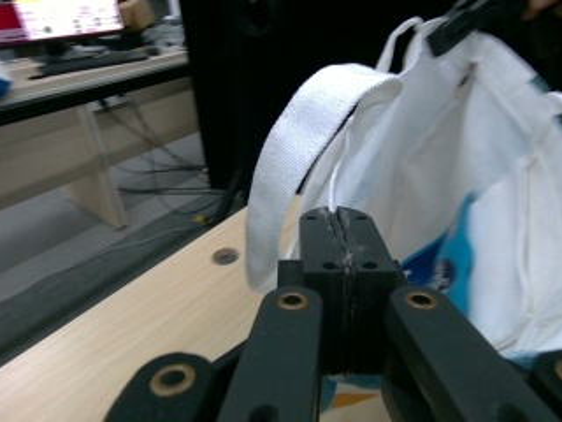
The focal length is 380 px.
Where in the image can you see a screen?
[43,18]

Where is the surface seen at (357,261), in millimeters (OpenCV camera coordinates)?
(17, 11, 83)

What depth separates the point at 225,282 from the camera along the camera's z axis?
0.64 m

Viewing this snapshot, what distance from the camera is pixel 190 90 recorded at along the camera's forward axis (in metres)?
1.75

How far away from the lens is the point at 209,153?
72.03 inches

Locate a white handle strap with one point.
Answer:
(299, 150)

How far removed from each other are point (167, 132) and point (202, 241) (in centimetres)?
114.6

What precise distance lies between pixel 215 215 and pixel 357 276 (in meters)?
1.71

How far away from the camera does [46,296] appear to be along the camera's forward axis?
154.6cm

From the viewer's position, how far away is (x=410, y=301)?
0.07 m

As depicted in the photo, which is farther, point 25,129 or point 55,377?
point 25,129

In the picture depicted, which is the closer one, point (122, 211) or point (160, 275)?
point (160, 275)

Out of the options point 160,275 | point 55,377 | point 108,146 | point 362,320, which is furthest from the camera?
point 108,146

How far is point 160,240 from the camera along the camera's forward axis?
1672 millimetres

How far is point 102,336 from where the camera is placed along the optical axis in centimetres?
55.5

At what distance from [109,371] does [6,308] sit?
130.6 centimetres

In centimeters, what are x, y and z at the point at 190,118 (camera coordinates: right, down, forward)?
(-42.4, -43.4, 181.0)

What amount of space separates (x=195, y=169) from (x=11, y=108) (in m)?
1.24

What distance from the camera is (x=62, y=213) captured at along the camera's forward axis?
1.86 meters
